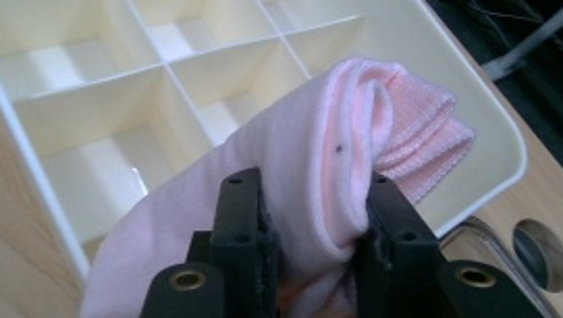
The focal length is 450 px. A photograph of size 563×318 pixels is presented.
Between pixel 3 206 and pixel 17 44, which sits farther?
pixel 17 44

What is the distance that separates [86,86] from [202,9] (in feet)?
0.368

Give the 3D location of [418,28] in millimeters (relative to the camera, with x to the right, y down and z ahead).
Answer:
(69, -66, 233)

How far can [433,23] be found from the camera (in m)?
0.226

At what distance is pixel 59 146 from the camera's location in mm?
195

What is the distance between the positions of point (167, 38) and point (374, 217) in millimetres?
204

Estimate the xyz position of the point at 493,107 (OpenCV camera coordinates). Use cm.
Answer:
(10.0, -2.4, 21.7)

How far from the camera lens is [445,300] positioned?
2.52 inches

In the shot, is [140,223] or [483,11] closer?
[140,223]

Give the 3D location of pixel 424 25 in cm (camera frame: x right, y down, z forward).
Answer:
(7.1, -6.6, 23.0)

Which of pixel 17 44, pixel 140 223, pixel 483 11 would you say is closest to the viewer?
pixel 140 223

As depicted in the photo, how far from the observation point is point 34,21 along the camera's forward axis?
20.3 cm

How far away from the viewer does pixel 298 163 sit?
0.280 ft

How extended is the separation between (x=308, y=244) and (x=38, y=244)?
14.5 cm

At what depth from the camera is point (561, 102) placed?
61.94 inches

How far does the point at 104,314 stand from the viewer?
10.7 cm

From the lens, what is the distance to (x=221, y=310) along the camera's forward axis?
2.36 inches

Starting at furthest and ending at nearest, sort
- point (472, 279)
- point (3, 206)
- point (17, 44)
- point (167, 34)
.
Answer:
point (167, 34) → point (17, 44) → point (3, 206) → point (472, 279)

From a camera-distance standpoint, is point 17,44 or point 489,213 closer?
point 17,44

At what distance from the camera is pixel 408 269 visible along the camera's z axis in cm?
7.1

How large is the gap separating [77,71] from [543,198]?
0.313m

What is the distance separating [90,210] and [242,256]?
0.145m
